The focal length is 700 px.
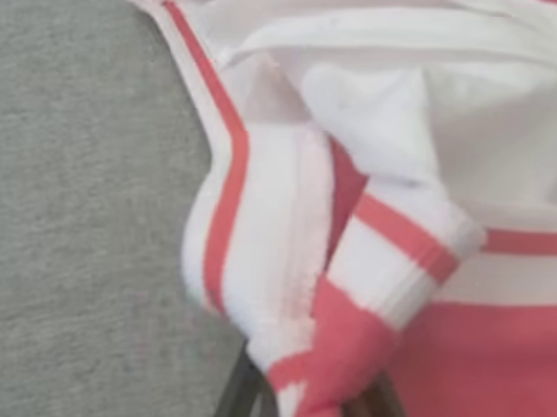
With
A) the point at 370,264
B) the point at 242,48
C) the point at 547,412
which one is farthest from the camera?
the point at 242,48

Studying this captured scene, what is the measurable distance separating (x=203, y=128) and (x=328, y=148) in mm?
56

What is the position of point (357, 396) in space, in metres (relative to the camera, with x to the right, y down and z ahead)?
(0.010, 0.024, 0.085)

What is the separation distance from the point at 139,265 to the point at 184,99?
4.6cm

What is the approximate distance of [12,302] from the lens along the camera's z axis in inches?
5.40

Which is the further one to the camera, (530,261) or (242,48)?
(242,48)

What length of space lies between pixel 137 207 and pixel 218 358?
0.130ft

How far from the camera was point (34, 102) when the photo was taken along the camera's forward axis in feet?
0.556

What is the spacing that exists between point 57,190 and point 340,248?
83mm

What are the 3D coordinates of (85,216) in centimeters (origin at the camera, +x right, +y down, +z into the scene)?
(-4.0, 0.2, 14.9)

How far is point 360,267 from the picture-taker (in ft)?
0.287

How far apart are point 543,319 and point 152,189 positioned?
0.085m

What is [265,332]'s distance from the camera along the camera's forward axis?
0.089 m

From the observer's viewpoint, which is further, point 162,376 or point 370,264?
point 162,376

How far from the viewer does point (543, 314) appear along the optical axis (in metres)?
0.112

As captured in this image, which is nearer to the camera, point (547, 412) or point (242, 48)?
point (547, 412)

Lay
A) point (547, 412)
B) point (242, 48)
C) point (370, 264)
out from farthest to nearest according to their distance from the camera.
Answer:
point (242, 48) → point (547, 412) → point (370, 264)

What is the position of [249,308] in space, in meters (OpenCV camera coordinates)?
(-0.004, 0.014, 0.093)

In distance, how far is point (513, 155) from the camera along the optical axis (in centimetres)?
11.4

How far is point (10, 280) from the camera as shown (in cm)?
14.0

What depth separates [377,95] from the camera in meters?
0.112

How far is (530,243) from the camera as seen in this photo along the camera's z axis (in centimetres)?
11.4
